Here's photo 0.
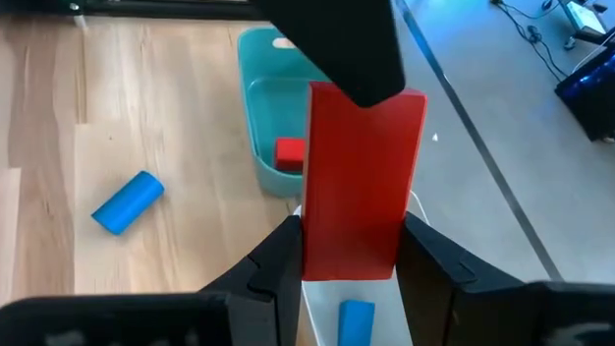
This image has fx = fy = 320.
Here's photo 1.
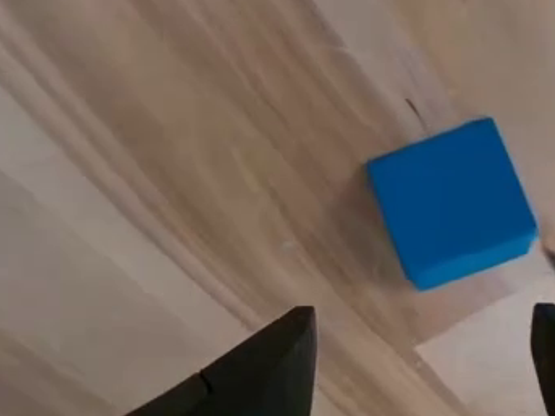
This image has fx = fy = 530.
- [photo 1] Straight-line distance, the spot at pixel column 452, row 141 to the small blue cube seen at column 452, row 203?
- 1.4 centimeters
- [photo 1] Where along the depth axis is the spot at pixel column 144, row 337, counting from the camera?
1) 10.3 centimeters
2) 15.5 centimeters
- 2
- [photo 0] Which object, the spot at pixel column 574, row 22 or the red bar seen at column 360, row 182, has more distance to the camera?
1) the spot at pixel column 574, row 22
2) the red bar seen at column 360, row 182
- 1
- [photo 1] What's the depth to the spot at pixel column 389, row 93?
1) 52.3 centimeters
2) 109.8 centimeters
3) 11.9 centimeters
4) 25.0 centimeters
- 3
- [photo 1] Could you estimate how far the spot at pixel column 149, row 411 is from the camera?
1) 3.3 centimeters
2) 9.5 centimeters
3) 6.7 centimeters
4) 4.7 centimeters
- 3
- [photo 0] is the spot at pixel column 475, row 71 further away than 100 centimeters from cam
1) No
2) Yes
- 2
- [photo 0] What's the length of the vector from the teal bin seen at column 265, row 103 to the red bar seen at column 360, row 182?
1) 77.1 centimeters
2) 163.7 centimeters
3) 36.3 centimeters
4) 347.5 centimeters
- 3
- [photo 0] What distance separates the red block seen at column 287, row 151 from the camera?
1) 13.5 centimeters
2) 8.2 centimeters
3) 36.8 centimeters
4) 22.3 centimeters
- 3
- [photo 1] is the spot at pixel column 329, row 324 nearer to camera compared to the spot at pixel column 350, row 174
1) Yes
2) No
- 2
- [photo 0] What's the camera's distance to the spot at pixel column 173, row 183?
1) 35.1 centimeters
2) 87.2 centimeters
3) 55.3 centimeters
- 1
